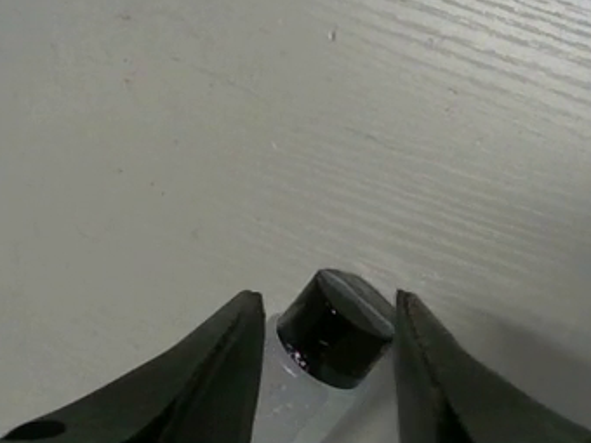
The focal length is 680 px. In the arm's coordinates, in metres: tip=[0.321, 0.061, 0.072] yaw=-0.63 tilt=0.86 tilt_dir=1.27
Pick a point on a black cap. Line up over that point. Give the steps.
Black cap: at (334, 330)
Going straight down, the gripper lands at: (406, 272)
Offset right in the image ≈ -0.010 m
Offset up in the image ≈ -0.012 m
Image right, in the arm's axes = (cos(yaw), sin(yaw)) = (cos(-0.63), sin(-0.63)) = (0.808, -0.589)
Image up, in the arm's axes = (-sin(yaw), cos(yaw)) = (0.589, 0.808)
Move = offset right × image right + offset up × image up = -0.010 × (0.808, -0.589) + (-0.012) × (0.589, 0.808) = (-0.015, -0.004) m
Goal = tip + move = (0.321, 0.061) + (-0.015, -0.004) = (0.306, 0.057) m
Length of the move = √((-0.015)² + (-0.004)²) = 0.016 m
Lined up before moving (within 0.02 m)? 0.016 < 0.02, so yes
